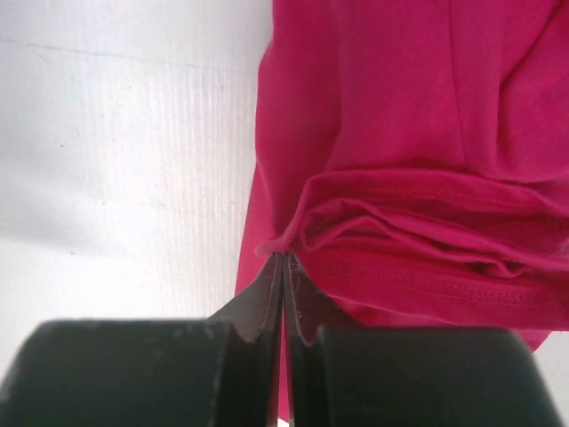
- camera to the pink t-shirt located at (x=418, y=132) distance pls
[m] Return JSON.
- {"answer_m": 0.143}
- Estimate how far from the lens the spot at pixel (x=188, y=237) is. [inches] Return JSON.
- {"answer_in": 8.9}
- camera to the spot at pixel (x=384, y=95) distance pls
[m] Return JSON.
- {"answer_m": 0.139}
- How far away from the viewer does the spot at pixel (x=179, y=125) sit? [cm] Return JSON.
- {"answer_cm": 19.3}
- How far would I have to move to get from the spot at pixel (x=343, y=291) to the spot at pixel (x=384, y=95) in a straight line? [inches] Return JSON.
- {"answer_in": 3.6}
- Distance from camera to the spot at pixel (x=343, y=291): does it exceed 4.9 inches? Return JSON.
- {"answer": true}
